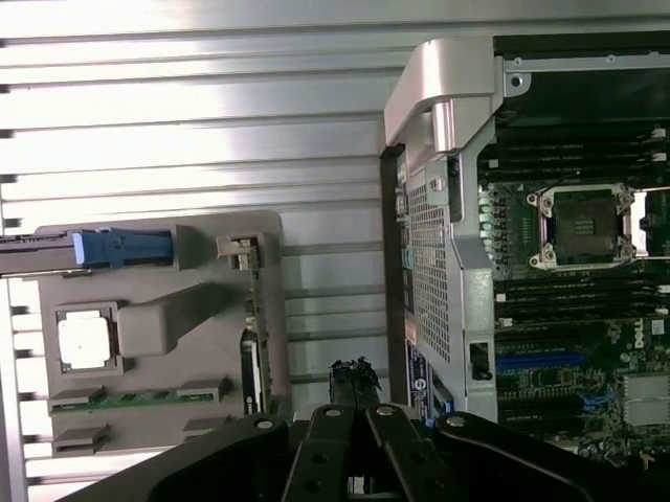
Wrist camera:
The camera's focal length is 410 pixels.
(1) Estimate depth: pixel (641, 352).
(A) 23.4 centimeters (B) 37.2 centimeters
Solution: B
(2) Estimate depth: pixel (573, 447).
(A) 36.4 centimeters (B) 53.6 centimeters
Solution: A
(3) Estimate depth: pixel (560, 241).
(A) 12.4 centimeters (B) 7.2 centimeters (C) 36.3 centimeters (D) 21.2 centimeters
Solution: C
(4) Estimate depth: pixel (584, 145).
(A) 36.0 centimeters (B) 17.5 centimeters
Solution: A
(5) Estimate depth: pixel (619, 430).
(A) 8.9 centimeters (B) 37.4 centimeters (C) 76.7 centimeters (D) 18.2 centimeters
Solution: B
(6) Estimate depth: pixel (609, 230).
(A) 18.9 centimeters (B) 36.4 centimeters (C) 70.2 centimeters (D) 9.8 centimeters
Solution: B
